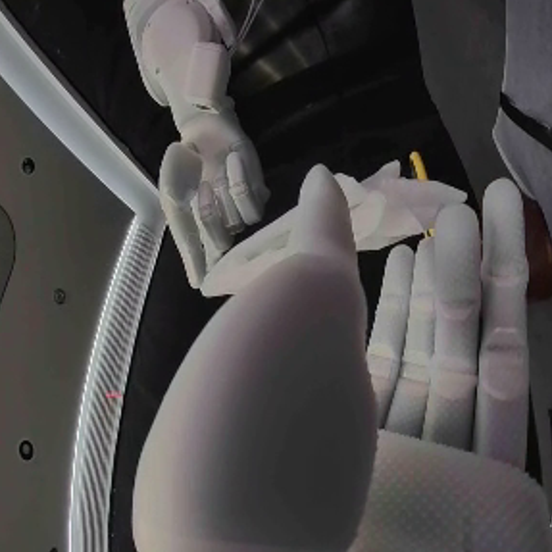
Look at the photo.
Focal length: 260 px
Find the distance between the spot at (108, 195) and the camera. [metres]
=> 1.223 metres
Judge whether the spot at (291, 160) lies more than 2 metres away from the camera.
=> nope
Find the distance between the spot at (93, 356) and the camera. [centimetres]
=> 110.8 centimetres
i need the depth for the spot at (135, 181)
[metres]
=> 1.349 metres
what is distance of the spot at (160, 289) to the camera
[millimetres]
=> 1358 millimetres
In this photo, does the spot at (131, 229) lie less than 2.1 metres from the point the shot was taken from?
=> yep
